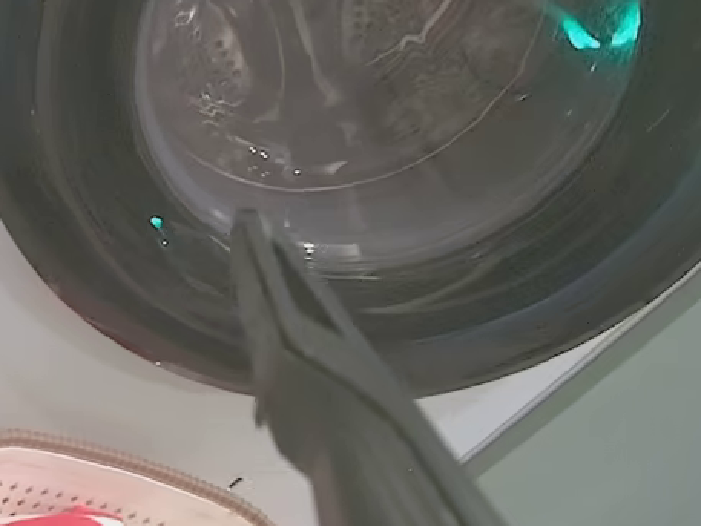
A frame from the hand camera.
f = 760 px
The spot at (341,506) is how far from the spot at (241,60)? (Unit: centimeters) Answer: About 43.4 cm.
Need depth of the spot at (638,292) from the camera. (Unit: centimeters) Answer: About 57.9 cm.
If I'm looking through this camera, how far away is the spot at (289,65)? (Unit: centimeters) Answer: About 49.4 cm.
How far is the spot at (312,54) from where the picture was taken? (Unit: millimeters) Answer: About 494 mm.
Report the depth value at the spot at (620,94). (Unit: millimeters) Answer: About 515 mm.
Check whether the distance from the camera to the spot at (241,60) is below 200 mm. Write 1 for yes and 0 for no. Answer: 0
